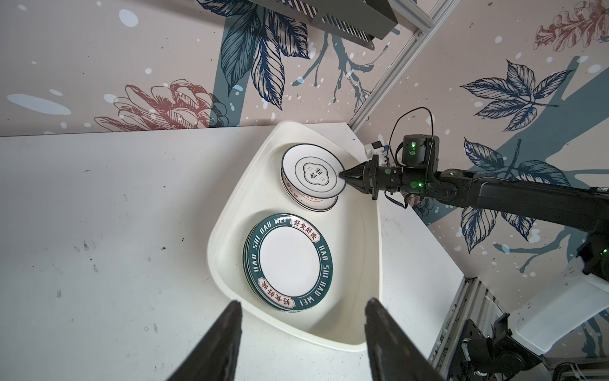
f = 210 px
1. Would you say the spot at pixel (332,180) sits under 20 cm away from the camera? True or false?
false
2. Relative to the camera, is the spot at pixel (544,273) farther off than the spot at pixel (544,328)? True or false?
true
3. Compute the depth of the spot at pixel (92,307) in camera coordinates.
28 cm
4. Distance of the spot at pixel (100,92) from the lens?
38 cm
5. How far do you reckon the spot at pixel (544,328) is from the spot at pixel (92,307)?
74 cm
6. Depth-wise, the spot at pixel (413,29) or the spot at pixel (134,317): which comes first?
the spot at pixel (134,317)
7. Not the pixel distance, the real one: how far is the spot at pixel (100,92) from the spot at pixel (544,273)?
117 cm
8. Calculate the distance from the spot at pixel (134,317) to the spot at pixel (413,29).
99 cm
